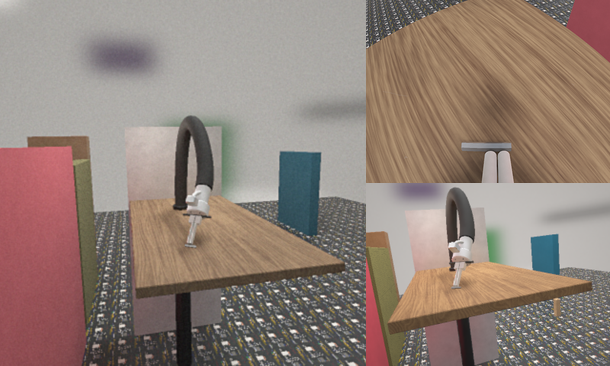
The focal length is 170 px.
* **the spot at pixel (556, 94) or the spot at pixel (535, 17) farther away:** the spot at pixel (535, 17)
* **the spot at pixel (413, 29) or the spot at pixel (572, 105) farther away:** the spot at pixel (413, 29)
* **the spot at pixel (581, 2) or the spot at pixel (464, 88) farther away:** the spot at pixel (581, 2)
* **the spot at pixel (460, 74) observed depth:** 0.174 metres
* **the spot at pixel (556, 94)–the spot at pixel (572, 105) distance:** 0.020 metres
